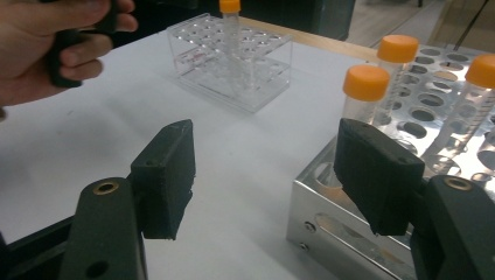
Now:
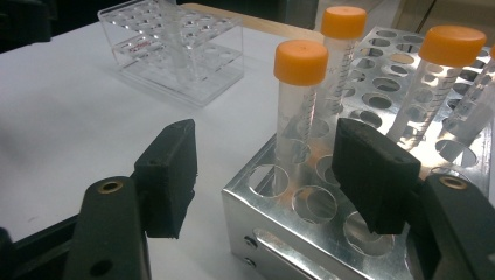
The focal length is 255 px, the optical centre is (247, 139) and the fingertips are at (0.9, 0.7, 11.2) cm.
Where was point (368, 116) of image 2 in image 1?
[412, 127]
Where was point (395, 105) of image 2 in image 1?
[439, 118]
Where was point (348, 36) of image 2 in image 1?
[402, 61]
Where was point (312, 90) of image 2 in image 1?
[372, 104]
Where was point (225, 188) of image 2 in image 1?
[296, 179]
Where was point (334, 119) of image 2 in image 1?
[383, 129]
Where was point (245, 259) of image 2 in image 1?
[300, 244]
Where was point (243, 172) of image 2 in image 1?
[309, 167]
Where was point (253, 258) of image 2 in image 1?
[308, 242]
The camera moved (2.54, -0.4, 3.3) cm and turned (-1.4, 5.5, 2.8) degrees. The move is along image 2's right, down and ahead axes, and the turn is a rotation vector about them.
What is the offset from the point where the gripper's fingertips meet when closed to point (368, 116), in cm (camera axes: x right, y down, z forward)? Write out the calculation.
In image 1: (412, 127)
Lens distortion: small, but the shift is too small to rely on once the turn is undone
Estimated depth ≈ 15.4 cm
Right of the camera = (x - centre x) · depth / focal length = (368 - 247) · 15.4 / 255 = 7.3 cm
Down from the camera = (y - centre y) · depth / focal length = (116 - 139) · 15.4 / 255 = -1.4 cm
From the fingertips = (right, down, depth) - fingertips = (7.3, -1.4, 15.4) - (0.9, 0.7, 11.2) = (6.4, -2.1, 4.2) cm
Would closing now pinch that exact spot? no
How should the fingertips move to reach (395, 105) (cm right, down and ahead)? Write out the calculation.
In image 1: (439, 118)
Lens distortion: small
Corrected for the turn = (439, 118) rotated by (1.4, -5.5, -2.8) degrees = (402, 105)
Parallax in x = 402 - 395 = 7 px, too small to triangulate
Estimated depth ≈ 16.1 cm
Right of the camera = (x - centre x) · depth / focal length = (395 - 247) · 16.1 / 255 = 9.3 cm
Down from the camera = (y - centre y) · depth / focal length = (105 - 139) · 16.1 / 255 = -2.1 cm
From the fingertips = (right, down, depth) - fingertips = (9.3, -2.1, 16.1) - (0.9, 0.7, 11.2) = (8.4, -2.8, 4.9) cm
Would closing now pinch that exact spot? no
